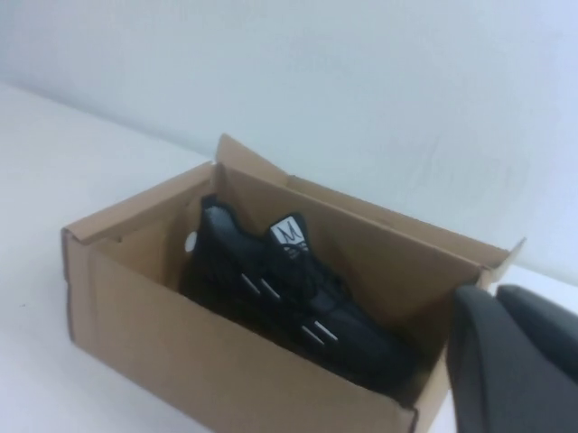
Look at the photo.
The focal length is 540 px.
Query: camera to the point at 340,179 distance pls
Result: About 33.0 in
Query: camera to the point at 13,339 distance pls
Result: About 20.3 in
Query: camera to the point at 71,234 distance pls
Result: About 18.1 in
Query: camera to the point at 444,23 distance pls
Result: About 26.3 in
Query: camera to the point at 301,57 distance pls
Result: About 30.8 in
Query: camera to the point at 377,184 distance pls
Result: About 31.9 in
